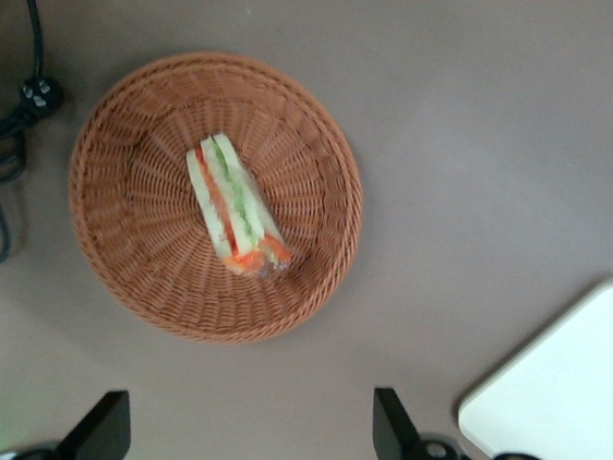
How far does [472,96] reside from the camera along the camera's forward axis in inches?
17.13

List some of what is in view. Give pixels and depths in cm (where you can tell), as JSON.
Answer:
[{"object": "sandwich", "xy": [236, 209], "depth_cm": 36.4}, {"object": "basket", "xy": [145, 277], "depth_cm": 46.5}, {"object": "cable", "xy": [3, 146]}, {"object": "tray", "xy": [581, 408], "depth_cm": 51.7}]

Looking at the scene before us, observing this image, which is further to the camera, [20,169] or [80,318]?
[80,318]

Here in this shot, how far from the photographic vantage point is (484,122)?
0.441 m

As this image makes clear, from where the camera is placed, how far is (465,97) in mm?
436

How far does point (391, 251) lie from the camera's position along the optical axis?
48.0 cm

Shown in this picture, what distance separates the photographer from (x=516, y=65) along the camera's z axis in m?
0.426

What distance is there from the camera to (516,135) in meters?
0.443

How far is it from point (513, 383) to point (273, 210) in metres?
0.360

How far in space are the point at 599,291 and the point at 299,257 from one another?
34.7 cm

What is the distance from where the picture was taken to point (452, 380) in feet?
1.698

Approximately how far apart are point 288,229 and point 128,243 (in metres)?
0.175

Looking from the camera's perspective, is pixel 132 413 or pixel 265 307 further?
pixel 132 413

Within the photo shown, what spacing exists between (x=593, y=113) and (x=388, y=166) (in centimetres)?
21.9

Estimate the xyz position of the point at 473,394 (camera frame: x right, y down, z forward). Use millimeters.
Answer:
(207, 203, 519)

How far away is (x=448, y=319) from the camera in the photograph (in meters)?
0.498

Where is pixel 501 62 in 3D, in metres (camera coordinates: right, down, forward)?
(0.199, -0.171, 0.426)

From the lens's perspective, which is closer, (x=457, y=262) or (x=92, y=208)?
(x=92, y=208)
